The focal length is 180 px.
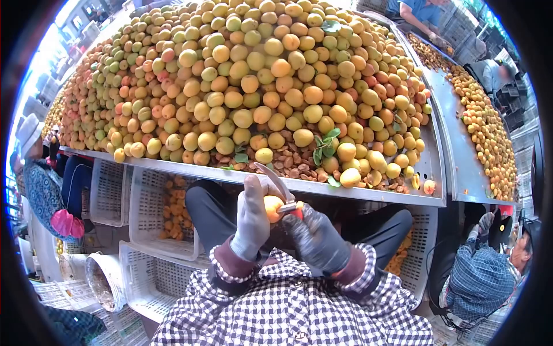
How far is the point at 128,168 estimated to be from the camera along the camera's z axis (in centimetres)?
62.7

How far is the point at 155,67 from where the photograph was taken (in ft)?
1.179

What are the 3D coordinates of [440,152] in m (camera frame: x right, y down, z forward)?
(0.571, -0.081, 0.405)

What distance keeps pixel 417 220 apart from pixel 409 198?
514 millimetres

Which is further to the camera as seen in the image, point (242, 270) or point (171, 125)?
point (171, 125)

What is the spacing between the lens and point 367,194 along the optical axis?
380 millimetres

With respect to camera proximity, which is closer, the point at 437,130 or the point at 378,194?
the point at 378,194

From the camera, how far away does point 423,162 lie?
1.507 ft

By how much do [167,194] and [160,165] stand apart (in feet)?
1.673

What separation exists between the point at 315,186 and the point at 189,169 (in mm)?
304

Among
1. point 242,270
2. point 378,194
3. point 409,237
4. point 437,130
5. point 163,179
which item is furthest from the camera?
point 163,179

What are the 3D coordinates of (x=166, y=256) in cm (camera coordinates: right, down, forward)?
(-40.7, 29.9, 51.4)

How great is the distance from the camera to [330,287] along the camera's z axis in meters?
0.275

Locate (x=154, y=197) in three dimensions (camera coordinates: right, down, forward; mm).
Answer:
(-601, 110, 724)

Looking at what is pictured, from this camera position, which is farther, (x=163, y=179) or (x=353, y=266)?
(x=163, y=179)

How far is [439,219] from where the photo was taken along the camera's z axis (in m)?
0.518

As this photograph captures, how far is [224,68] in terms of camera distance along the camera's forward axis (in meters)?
0.373

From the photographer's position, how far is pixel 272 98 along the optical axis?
39.3 cm

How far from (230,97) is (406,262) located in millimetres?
1053

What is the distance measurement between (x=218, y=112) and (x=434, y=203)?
0.658 m

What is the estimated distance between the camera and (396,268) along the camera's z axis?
2.209ft

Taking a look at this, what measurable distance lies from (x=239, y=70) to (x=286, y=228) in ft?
1.186

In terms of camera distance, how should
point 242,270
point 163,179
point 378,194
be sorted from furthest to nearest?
point 163,179 > point 378,194 > point 242,270
